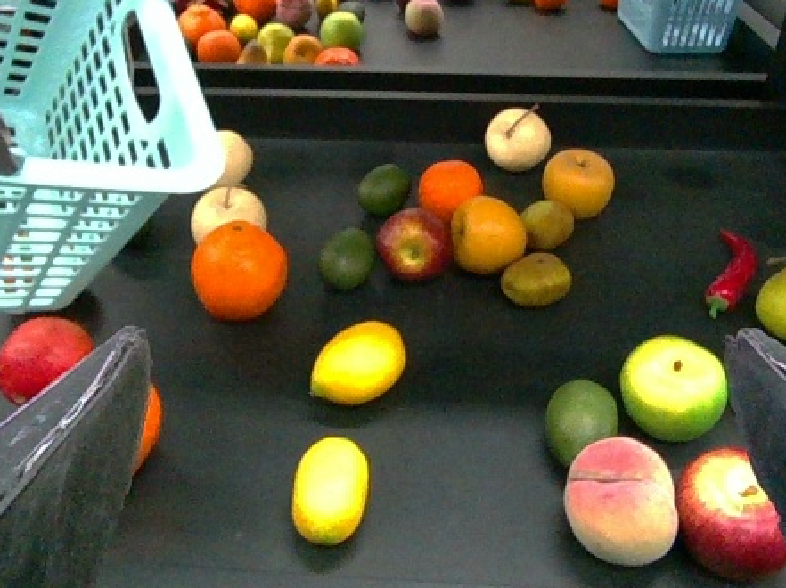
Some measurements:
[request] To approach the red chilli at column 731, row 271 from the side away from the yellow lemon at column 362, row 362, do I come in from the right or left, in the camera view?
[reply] right
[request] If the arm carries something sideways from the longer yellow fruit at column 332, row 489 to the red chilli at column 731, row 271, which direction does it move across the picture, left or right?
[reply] right
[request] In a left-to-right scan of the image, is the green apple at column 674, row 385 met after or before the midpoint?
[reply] after
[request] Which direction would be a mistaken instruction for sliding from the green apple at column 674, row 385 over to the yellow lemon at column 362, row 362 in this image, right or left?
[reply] right
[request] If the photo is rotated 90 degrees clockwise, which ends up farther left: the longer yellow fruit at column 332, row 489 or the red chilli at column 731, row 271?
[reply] the longer yellow fruit
